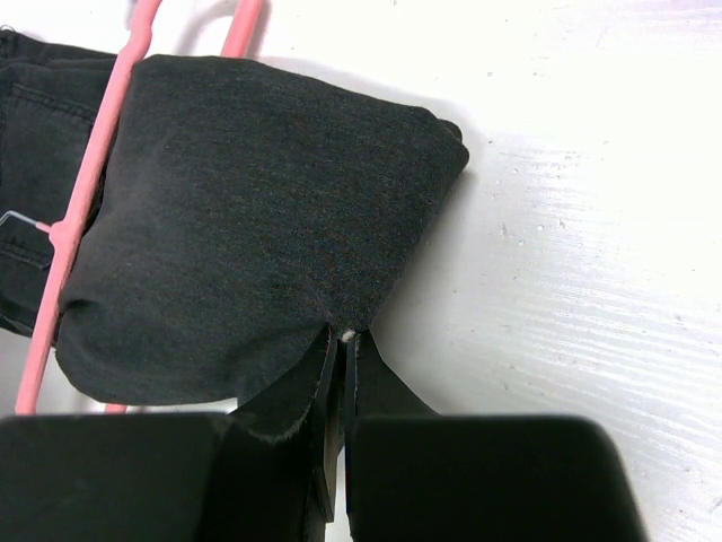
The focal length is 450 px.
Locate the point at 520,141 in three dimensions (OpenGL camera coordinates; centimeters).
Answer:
(6.1, 5.2, -17.3)

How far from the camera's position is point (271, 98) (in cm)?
17.6

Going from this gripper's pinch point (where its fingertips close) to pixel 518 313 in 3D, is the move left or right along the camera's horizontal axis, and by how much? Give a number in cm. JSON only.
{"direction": "right", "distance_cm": 6.4}

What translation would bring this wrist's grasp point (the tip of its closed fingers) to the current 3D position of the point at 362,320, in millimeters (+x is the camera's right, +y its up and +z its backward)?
(5, 4, -1)

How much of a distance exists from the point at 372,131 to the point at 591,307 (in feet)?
0.331

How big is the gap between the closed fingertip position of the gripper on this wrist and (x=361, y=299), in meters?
0.012

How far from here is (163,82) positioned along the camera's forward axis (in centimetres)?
20.1

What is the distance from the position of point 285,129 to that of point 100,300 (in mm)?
122

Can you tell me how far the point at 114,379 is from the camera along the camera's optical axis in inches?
8.53

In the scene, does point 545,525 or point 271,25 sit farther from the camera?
point 271,25

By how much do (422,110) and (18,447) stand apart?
0.157 meters

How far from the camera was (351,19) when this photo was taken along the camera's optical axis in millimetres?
217

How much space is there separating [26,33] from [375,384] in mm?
477

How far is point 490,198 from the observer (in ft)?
0.584

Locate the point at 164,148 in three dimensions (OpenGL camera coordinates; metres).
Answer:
(-0.086, 0.054, -0.192)

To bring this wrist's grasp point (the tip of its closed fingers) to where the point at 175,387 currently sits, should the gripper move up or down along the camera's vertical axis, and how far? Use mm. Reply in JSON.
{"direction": "down", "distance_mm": 32}

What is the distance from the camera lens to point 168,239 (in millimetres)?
185

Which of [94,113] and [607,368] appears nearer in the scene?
[607,368]

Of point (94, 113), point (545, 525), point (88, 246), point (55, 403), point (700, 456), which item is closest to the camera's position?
point (545, 525)

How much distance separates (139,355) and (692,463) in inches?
8.52

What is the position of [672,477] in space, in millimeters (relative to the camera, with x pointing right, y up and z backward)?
(100, -65, -142)

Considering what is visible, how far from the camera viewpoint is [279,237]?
0.165m

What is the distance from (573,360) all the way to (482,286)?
1.68 inches

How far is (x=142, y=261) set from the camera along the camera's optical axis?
0.628ft

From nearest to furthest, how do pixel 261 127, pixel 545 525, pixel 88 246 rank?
pixel 545 525 < pixel 261 127 < pixel 88 246

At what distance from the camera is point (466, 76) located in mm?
186

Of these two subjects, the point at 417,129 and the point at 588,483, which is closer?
the point at 588,483
